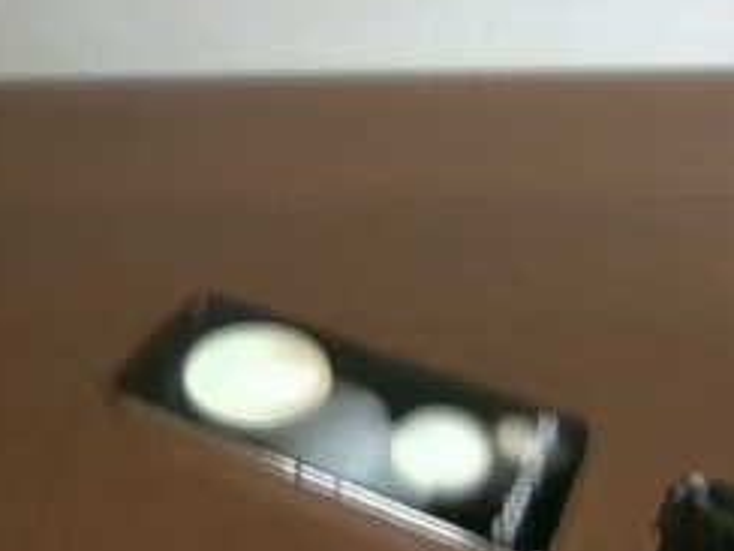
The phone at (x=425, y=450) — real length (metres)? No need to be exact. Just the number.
0.17

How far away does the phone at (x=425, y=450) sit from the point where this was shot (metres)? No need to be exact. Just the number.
0.35

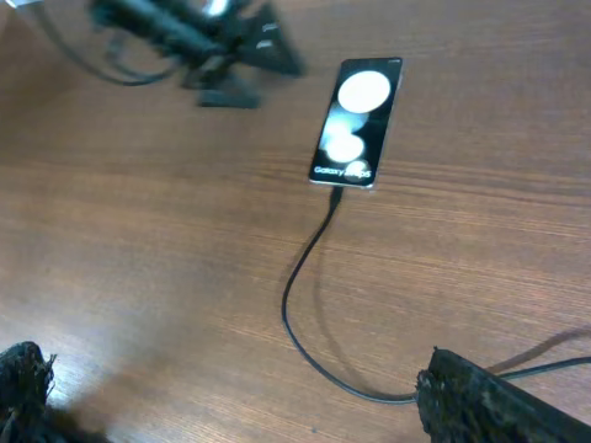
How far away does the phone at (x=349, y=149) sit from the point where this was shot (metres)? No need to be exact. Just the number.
0.43

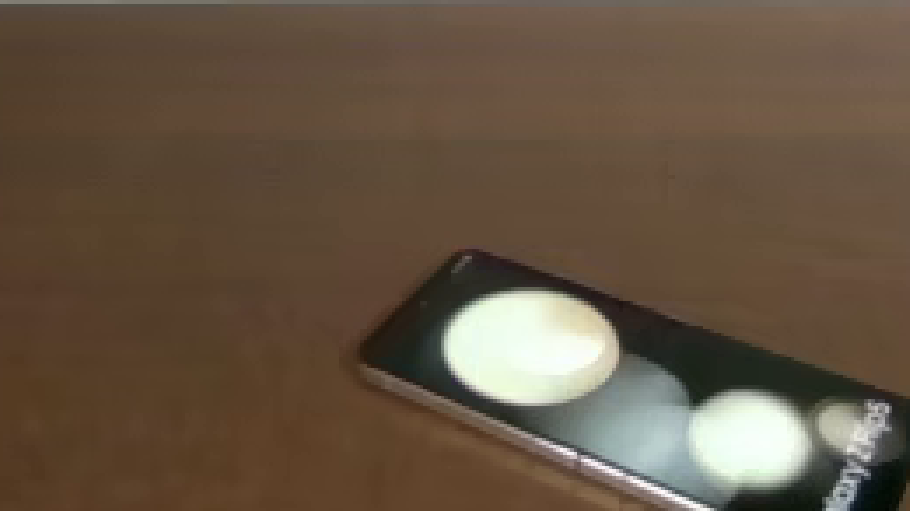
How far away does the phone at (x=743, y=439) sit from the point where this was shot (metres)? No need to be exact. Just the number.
0.34

